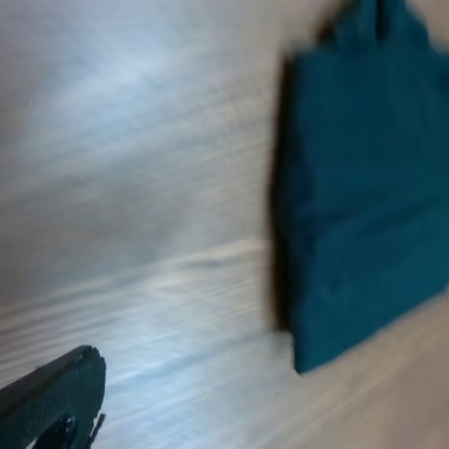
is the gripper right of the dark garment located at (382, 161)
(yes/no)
No

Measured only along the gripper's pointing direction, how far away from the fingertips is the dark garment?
194 millimeters

